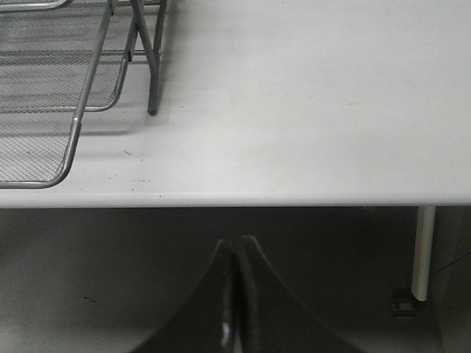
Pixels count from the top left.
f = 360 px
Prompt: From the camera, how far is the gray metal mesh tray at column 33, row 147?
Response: roughly 43.9 centimetres

